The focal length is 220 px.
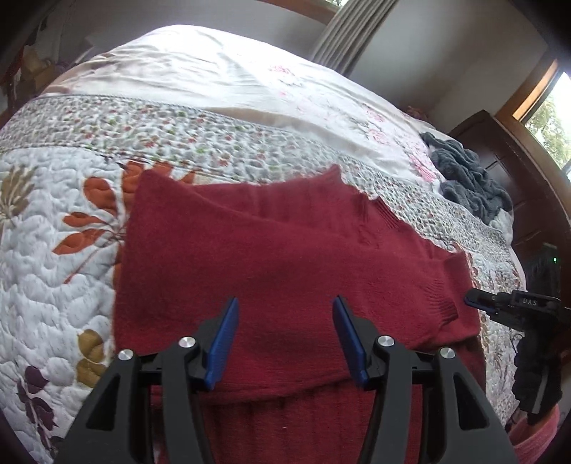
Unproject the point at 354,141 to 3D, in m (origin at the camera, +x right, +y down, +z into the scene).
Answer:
(0.161, -0.238, 0.458)

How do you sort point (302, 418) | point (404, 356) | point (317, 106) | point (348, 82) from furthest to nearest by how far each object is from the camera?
point (348, 82) → point (317, 106) → point (302, 418) → point (404, 356)

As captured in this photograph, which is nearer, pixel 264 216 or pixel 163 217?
pixel 163 217

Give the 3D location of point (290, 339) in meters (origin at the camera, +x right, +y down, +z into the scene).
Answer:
(0.003, 0.069, 0.147)

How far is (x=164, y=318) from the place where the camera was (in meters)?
0.117

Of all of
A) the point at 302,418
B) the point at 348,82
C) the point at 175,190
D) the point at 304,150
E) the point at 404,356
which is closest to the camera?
the point at 404,356

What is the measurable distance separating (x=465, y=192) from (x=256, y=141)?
2.679 ft

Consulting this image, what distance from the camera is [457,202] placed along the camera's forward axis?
0.537 meters

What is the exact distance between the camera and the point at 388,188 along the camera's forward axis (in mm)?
427

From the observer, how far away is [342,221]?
10.38 inches

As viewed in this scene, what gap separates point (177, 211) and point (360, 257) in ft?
0.592

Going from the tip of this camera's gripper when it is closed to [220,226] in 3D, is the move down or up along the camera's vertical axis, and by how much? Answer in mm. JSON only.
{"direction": "up", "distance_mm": 48}

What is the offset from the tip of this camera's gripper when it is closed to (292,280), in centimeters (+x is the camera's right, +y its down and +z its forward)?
(0.5, -0.5, 4.5)

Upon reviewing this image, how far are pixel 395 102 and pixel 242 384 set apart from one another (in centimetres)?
210.6

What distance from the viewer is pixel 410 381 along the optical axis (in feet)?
0.172

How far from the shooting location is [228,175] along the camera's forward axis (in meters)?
0.246

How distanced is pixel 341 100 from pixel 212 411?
0.864 metres

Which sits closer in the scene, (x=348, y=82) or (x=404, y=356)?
(x=404, y=356)

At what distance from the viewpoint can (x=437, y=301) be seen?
25.6cm

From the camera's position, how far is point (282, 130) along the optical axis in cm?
35.2

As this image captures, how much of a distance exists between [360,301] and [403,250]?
0.159 m

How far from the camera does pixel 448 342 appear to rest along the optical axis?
8.95 inches

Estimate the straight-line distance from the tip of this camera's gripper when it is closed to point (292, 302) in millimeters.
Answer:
36

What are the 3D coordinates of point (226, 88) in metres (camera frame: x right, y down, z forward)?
(-0.139, -0.360, 0.405)

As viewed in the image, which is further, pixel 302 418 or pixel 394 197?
pixel 394 197

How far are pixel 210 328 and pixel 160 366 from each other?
0.093ft

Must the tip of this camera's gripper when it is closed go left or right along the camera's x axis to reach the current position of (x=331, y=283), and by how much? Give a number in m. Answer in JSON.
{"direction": "right", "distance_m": 0.041}
